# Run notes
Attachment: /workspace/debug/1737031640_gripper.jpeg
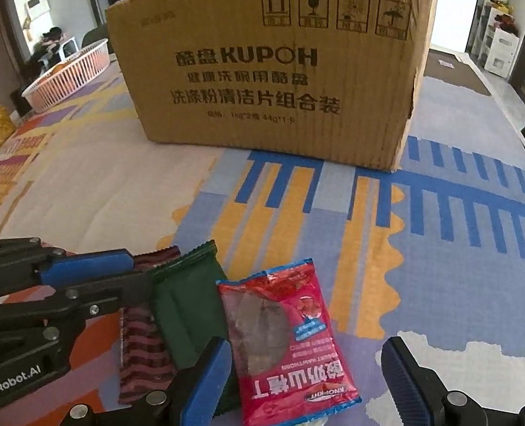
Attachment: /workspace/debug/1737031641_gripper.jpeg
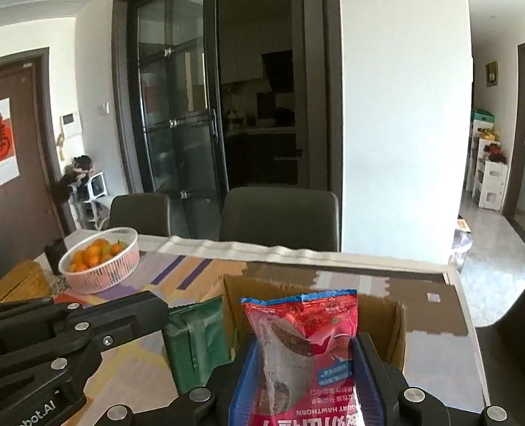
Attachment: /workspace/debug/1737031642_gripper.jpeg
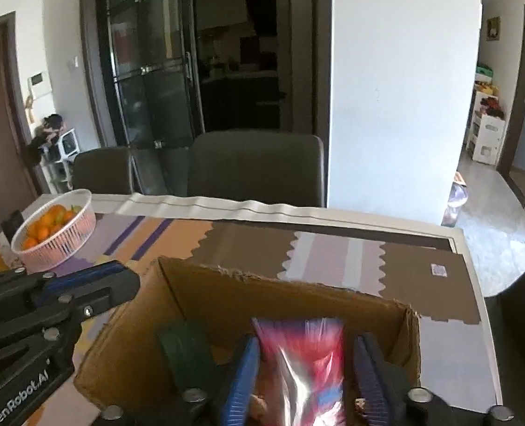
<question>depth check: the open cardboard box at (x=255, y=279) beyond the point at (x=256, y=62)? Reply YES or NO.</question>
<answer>NO</answer>
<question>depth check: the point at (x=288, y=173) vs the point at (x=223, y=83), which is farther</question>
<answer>The point at (x=223, y=83)</answer>
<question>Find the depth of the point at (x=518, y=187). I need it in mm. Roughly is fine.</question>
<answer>2066 millimetres</answer>
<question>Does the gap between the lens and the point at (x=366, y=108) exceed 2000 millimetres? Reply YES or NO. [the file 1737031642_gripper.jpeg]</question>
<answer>NO</answer>
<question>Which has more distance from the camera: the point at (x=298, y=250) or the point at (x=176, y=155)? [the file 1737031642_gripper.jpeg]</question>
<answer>The point at (x=176, y=155)</answer>
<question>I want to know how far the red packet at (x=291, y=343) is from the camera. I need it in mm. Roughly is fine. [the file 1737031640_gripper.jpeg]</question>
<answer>117 millimetres</answer>
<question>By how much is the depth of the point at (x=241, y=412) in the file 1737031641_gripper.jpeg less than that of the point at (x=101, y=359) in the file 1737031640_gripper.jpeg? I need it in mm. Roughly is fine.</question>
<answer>72 millimetres</answer>
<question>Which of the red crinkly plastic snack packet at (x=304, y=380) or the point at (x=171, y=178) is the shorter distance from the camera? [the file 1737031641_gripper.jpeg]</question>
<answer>The red crinkly plastic snack packet at (x=304, y=380)</answer>
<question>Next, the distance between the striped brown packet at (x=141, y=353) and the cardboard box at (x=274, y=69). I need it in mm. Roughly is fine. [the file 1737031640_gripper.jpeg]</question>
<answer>183 millimetres</answer>
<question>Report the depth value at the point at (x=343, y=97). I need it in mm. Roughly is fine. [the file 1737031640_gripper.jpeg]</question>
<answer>166 millimetres</answer>
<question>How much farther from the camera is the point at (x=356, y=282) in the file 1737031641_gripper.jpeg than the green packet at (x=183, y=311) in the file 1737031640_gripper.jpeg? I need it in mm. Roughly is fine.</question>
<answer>418 millimetres</answer>
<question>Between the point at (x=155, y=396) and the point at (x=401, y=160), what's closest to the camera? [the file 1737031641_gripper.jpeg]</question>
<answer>The point at (x=155, y=396)</answer>
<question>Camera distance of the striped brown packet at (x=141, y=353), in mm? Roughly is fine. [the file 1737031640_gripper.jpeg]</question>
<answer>133 millimetres</answer>
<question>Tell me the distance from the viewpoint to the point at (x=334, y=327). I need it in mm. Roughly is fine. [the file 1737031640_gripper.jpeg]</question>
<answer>136 millimetres</answer>
